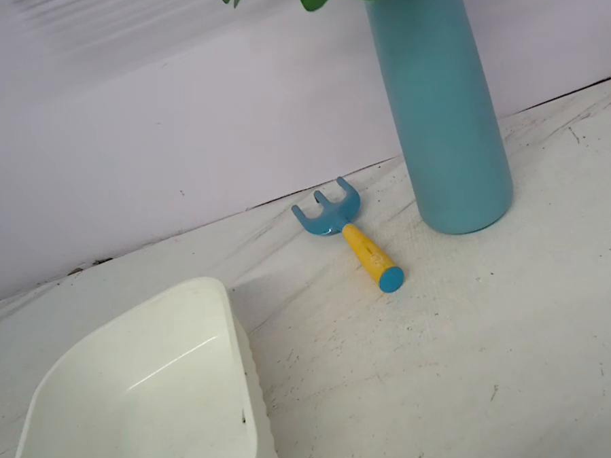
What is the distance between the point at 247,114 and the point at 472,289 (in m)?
0.35

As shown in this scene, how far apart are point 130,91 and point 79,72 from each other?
0.05 m

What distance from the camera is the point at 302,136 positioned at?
59.2 cm

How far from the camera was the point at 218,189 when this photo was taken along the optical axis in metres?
0.65

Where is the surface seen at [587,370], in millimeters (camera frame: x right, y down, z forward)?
(190, 90, 274)

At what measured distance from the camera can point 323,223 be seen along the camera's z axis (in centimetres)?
52.1

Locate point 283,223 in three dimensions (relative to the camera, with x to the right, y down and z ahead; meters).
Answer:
(-0.022, -0.007, 0.595)

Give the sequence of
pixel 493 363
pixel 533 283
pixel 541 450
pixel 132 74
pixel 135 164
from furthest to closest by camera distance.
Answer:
pixel 135 164, pixel 132 74, pixel 533 283, pixel 493 363, pixel 541 450

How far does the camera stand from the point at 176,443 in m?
0.40

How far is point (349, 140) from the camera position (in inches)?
23.14

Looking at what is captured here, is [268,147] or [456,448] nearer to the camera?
[456,448]

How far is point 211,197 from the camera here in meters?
0.65

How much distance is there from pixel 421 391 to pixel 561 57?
42.6cm

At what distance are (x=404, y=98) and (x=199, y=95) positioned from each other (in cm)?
29.3

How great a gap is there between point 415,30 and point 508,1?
23.6cm

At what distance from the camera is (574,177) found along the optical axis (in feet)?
1.35

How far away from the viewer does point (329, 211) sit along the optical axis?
529mm

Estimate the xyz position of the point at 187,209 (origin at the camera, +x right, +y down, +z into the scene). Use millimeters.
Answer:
(-148, -24, 668)

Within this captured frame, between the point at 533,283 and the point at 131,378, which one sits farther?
the point at 131,378

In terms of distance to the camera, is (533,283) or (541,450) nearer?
(541,450)

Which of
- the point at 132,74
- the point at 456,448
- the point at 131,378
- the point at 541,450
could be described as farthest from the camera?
the point at 132,74

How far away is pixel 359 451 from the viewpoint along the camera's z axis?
1.038 feet
